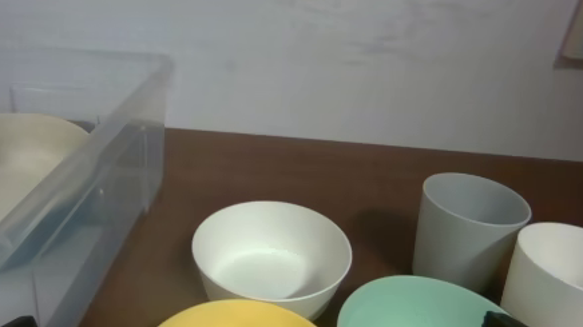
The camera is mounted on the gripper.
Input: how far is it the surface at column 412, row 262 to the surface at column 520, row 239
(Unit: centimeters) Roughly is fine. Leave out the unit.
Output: 12
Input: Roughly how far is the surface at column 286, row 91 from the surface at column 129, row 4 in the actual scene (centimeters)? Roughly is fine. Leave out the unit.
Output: 23
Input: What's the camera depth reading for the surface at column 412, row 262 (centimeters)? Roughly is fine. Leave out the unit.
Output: 40
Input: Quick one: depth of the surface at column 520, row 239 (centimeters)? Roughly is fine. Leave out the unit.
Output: 30
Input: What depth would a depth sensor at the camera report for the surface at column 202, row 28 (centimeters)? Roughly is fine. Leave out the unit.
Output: 56
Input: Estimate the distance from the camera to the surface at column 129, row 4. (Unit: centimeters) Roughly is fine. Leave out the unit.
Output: 55
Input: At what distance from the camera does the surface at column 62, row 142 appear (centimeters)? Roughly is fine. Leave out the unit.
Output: 42
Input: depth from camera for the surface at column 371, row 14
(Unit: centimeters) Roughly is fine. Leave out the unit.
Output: 55
